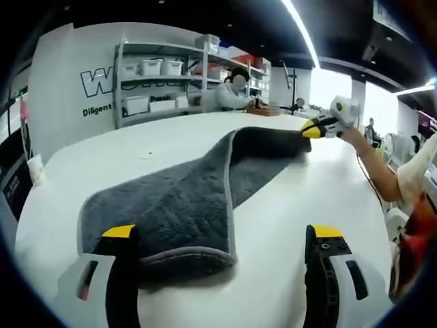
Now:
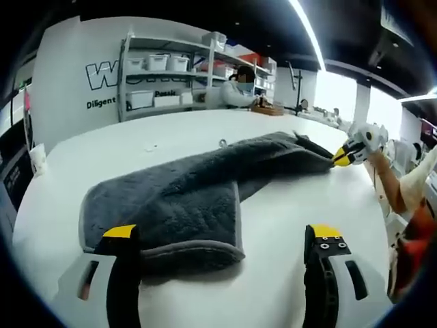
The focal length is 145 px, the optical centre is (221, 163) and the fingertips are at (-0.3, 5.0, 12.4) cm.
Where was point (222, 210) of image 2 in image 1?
[214, 216]
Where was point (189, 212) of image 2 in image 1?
[182, 219]
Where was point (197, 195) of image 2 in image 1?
[189, 202]
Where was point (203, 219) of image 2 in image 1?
[196, 225]
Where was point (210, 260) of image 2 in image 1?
[199, 266]
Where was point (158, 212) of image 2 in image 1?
[151, 220]
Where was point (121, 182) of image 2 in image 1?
[116, 192]
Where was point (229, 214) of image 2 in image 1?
[222, 220]
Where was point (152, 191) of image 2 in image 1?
[146, 200]
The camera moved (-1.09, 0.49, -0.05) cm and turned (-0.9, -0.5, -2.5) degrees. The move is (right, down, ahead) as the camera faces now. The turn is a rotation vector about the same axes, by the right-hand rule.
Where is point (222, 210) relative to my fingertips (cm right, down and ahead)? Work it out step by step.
In image 1: (214, 216)
Lens distortion: small
Corrected for the turn = (214, 216) rotated by (0.9, 0.5, 2.5) degrees = (213, 213)
Disparity in x = 213 − 222 = -9 px, too small to triangulate
Estimated depth ≈ 17.7 cm
Right of the camera ≈ 0.1 cm
Down from the camera ≈ 6.0 cm
Offset = (right, down, depth) − fingertips = (0.1, 6.0, 17.7) − (-0.3, 5.0, 12.4) = (0.4, 1.0, 5.3) cm
Between the fingers? no
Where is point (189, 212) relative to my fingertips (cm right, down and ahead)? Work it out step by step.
In image 1: (182, 219)
Lens distortion: small
Corrected for the turn = (182, 219) rotated by (0.9, 0.5, 2.5) degrees = (181, 215)
Disparity in x = 181 − 189 = -8 px, too small to triangulate
Estimated depth ≈ 16.4 cm
Right of the camera ≈ -3.8 cm
Down from the camera ≈ 5.8 cm
Offset = (right, down, depth) − fingertips = (-3.8, 5.8, 16.4) − (-0.3, 5.0, 12.4) = (-3.5, 0.8, 4.0) cm
Between the fingers? no
